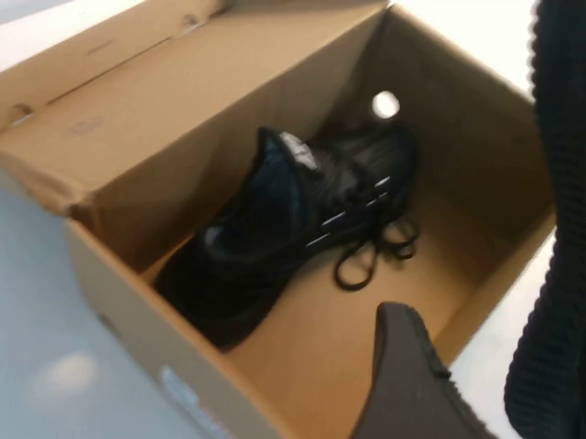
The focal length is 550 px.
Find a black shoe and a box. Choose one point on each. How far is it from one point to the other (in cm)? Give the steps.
Black shoe: at (308, 200), depth ≈ 39.2 cm
Box: at (133, 146), depth ≈ 36.2 cm
Difference in the image plane ≈ 12.0 cm
Depth difference = 39.2 − 36.2 = 3.0 cm
Straight-line distance = √(difference in the image plane² + depth difference²) = √(12.0² + 3.0²) = 12.4 cm
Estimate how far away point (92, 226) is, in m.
0.340
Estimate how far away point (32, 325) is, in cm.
40.7
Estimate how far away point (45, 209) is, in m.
0.315
